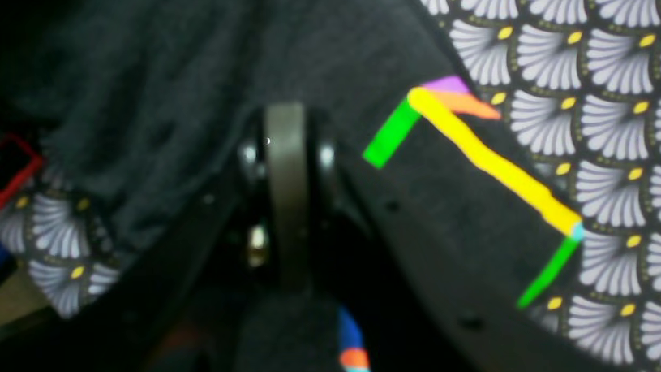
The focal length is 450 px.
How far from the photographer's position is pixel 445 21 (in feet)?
0.589

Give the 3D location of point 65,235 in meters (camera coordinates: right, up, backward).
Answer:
(-0.109, -0.020, -0.176)

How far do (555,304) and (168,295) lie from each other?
6.54 inches

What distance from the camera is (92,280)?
177 millimetres

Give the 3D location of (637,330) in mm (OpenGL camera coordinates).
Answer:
(119, -56, -183)

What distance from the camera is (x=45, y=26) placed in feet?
0.459

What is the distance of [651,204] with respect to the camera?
0.182m

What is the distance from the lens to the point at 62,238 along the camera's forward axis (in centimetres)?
17.6

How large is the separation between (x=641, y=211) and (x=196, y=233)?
0.589 ft

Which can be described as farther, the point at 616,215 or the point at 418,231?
the point at 616,215

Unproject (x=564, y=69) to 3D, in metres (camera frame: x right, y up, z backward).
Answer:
(0.092, 0.046, -0.181)

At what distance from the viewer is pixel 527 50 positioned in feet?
0.590

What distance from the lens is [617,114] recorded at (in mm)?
181

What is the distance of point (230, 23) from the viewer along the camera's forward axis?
0.485ft

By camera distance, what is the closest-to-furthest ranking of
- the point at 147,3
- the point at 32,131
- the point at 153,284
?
the point at 153,284
the point at 147,3
the point at 32,131

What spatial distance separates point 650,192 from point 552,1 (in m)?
0.084

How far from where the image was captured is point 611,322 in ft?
0.598

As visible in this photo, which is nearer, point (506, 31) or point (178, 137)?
point (178, 137)

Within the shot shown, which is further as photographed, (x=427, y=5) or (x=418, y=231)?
(x=427, y=5)

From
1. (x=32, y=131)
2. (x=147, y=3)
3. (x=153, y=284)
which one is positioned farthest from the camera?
(x=32, y=131)

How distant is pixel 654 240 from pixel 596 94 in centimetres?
6.1

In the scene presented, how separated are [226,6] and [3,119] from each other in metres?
0.106
